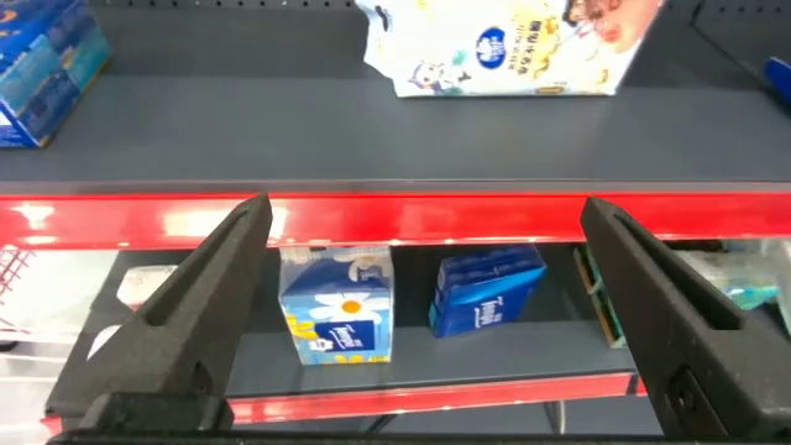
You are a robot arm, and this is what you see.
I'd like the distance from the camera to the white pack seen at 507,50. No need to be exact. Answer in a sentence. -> The distance from the camera to the white pack seen at 507,50 is 34 cm.
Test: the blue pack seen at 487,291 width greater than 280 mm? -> no
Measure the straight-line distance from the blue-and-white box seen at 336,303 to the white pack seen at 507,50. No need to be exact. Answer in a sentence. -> Measured point to point, the blue-and-white box seen at 336,303 and the white pack seen at 507,50 are 34 cm apart.
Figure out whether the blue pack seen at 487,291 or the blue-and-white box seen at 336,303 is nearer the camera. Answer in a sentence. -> Comparing the blue-and-white box seen at 336,303 and the blue pack seen at 487,291, the smaller distance from the camera belongs to the blue-and-white box.
